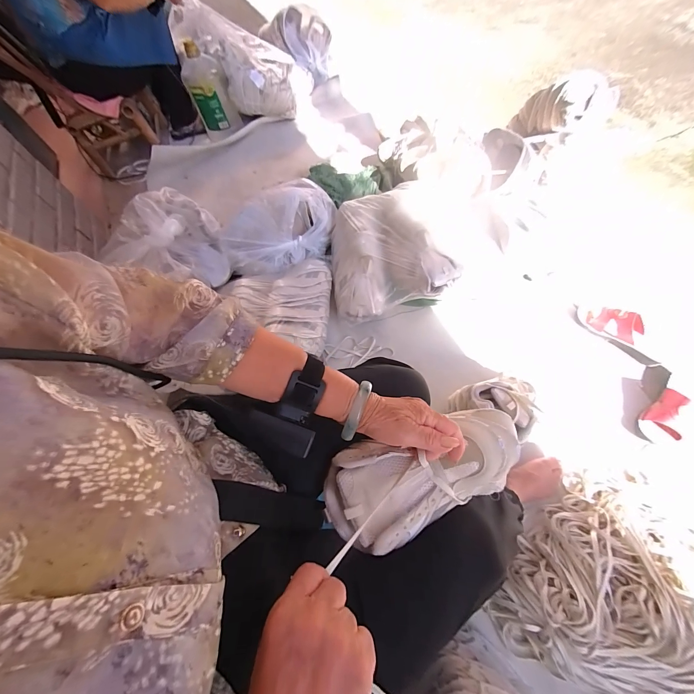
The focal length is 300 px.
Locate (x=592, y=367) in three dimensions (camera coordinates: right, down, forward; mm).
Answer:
(676, 56, 841)

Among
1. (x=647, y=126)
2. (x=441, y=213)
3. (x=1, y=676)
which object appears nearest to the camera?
(x=1, y=676)

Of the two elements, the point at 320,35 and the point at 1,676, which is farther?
the point at 320,35

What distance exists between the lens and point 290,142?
55.93 inches

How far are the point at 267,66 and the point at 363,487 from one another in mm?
1678

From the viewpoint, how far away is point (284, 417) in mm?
312

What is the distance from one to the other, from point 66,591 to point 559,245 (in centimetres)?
117.3

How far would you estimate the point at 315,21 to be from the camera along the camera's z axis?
143.9cm

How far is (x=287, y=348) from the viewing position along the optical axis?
1.000ft

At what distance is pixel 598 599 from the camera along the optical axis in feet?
1.772

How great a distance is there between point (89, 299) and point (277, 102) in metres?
1.562

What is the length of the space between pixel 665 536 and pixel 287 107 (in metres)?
1.901

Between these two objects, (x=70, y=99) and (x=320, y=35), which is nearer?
(x=70, y=99)

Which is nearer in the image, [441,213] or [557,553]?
[557,553]

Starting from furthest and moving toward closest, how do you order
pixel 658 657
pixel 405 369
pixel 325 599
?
pixel 658 657 > pixel 405 369 > pixel 325 599

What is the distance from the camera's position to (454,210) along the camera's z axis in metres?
0.951

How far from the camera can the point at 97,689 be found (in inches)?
5.27

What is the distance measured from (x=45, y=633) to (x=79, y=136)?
5.635 ft

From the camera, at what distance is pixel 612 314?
83.8cm

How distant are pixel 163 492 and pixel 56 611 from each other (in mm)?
58

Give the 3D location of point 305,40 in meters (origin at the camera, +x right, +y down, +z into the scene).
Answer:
(-0.203, -1.499, 1.491)

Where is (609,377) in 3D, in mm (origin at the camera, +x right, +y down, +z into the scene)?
(702, 81, 814)

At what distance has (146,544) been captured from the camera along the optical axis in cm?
16.0
